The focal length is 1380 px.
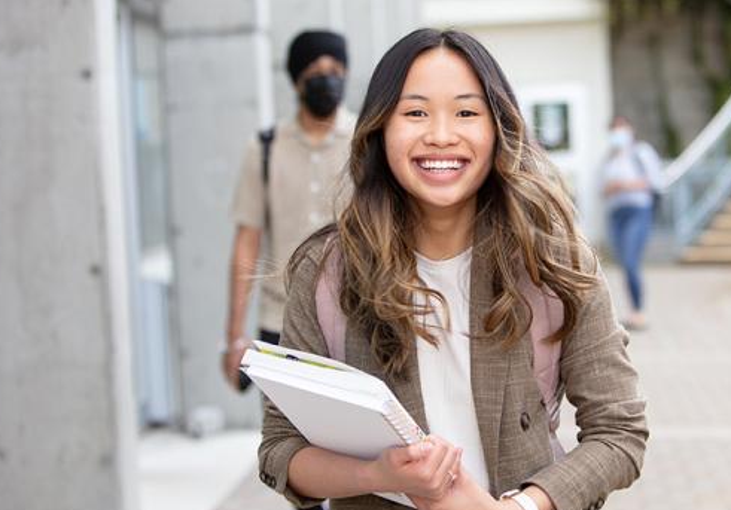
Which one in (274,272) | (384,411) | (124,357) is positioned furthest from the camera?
(124,357)

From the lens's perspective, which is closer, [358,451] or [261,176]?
[358,451]

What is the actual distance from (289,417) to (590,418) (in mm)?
498

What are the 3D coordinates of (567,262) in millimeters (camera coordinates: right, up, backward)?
(338, -12, -2308)

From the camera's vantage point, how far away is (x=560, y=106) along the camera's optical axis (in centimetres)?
2310

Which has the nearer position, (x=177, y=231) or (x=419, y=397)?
(x=419, y=397)

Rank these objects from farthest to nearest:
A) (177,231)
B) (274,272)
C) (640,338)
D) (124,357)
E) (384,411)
(640,338)
(177,231)
(124,357)
(274,272)
(384,411)

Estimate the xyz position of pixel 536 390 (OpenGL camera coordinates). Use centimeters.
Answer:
(29, -23, -231)

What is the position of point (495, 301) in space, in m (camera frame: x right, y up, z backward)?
(0.21, -0.08, -2.28)

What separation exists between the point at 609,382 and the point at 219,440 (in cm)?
614

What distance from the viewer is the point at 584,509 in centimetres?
228

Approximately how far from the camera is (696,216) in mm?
19349

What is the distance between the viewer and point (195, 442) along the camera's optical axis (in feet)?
27.0

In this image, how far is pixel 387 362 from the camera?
7.45ft

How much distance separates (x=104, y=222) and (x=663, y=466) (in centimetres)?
401

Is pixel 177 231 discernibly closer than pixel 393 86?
No

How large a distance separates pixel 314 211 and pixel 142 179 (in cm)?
430

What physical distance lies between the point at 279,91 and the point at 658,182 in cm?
457

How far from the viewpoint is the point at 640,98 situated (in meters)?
24.7

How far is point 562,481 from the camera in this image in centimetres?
224

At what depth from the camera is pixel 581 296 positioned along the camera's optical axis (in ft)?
7.47

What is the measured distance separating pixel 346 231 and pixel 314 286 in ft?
0.35

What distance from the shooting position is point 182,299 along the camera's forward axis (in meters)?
8.51
